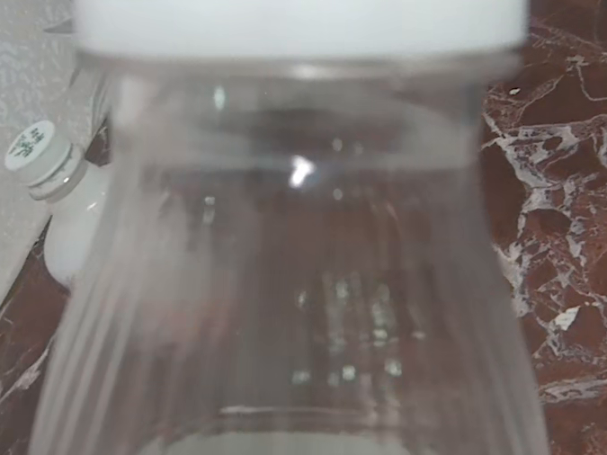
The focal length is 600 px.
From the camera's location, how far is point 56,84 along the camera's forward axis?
791mm

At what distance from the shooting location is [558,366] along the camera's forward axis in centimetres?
35.2

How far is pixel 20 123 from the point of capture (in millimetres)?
737

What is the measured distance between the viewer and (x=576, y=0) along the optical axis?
20.62 inches

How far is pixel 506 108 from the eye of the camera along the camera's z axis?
48.6 cm

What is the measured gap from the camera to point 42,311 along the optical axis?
601mm

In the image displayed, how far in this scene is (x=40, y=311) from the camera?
23.73 inches

